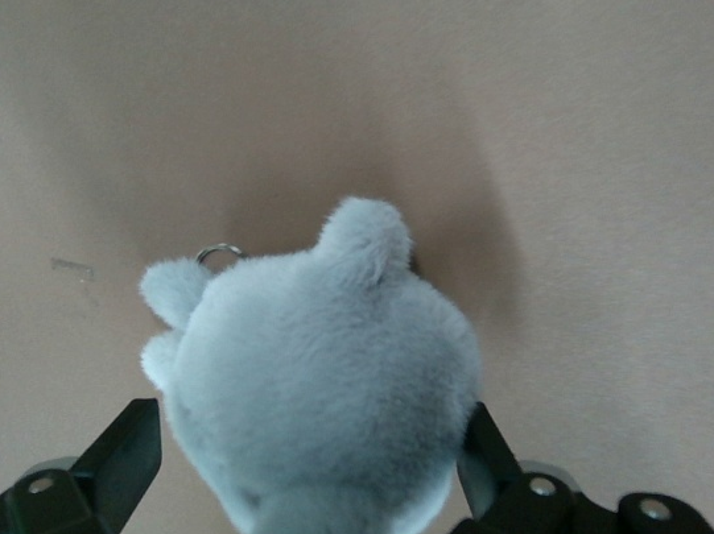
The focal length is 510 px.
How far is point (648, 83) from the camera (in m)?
0.141
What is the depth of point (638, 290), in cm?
15.4
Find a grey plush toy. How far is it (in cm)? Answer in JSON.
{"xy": [322, 364], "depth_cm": 12.2}
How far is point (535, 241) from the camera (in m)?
0.158
